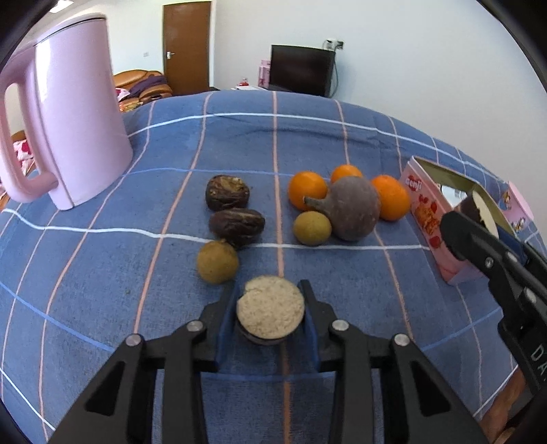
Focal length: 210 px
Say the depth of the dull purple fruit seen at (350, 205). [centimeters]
13.6 centimeters
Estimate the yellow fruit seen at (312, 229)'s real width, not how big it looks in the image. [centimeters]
2.8 centimeters
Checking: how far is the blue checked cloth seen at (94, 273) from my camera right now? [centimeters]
11.7 centimeters
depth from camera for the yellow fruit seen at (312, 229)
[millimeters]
144 millimeters
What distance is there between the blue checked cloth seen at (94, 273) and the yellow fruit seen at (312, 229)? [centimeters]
16.9 centimeters
